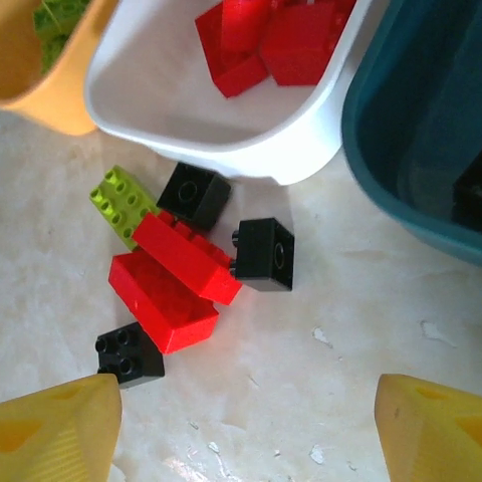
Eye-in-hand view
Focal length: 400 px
Input: In the wrist image, what vertical offset does the dark teal plastic tray at 439,80 have from the end effector's pointing axis?
Output: 0.061 m up.
Input: How far is the dark teal plastic tray at 439,80 laterally from where the fingertips are?
Output: 0.100 m to the right.
Input: How far must the arm move sideways so the gripper is aligned with the lime green brick at 119,198?
Output: 0.083 m to the left.
Input: Would moving the gripper 0.4 m in its pointing direction leave it still before the lime green brick at 119,198?
Output: Nope.
